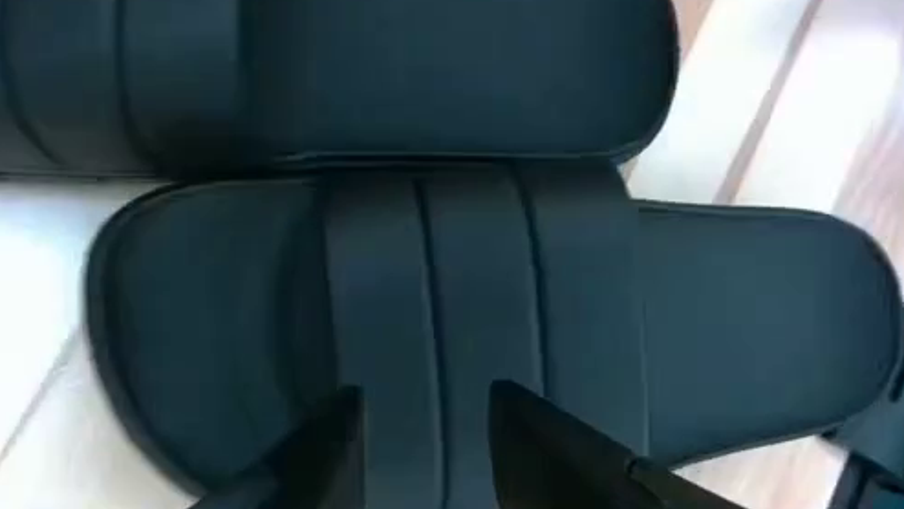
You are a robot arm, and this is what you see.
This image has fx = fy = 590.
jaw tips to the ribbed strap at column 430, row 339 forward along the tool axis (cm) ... 3.1
